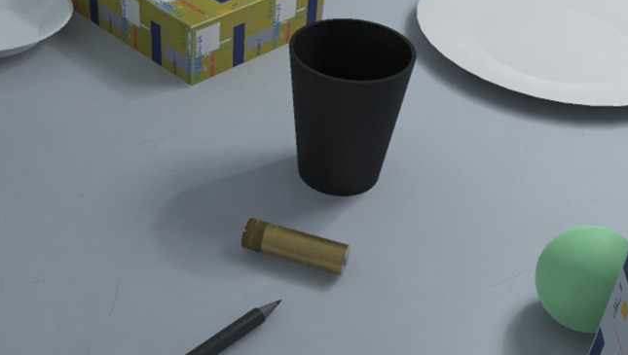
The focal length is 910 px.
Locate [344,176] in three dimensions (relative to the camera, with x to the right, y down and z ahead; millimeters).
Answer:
(22, -1, 657)

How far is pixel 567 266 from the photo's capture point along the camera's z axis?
54.9 cm

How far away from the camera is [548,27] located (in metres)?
0.898

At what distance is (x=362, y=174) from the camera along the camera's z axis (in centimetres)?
66.1

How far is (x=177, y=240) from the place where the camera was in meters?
0.621

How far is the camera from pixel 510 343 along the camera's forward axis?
1.869 feet

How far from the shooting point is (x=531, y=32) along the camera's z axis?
2.910 feet

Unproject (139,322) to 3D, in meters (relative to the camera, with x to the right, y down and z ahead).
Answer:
(-0.107, 0.089, 0.560)

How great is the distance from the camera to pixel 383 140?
647 mm

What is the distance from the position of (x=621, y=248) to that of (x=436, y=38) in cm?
34.2

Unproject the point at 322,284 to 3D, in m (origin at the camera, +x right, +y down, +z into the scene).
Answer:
(0.006, 0.070, 0.598)

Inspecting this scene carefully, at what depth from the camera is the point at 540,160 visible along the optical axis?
726 mm

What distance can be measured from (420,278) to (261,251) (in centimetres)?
10.7

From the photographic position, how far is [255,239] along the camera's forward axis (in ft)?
1.984

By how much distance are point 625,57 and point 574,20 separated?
75 millimetres
